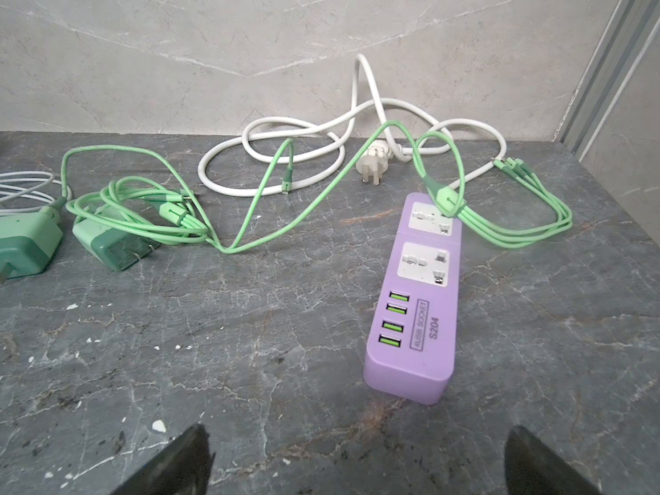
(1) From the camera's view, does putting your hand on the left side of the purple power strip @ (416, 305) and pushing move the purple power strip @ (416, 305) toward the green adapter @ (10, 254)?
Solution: no
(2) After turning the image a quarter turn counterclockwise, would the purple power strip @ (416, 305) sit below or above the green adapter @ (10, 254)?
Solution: above
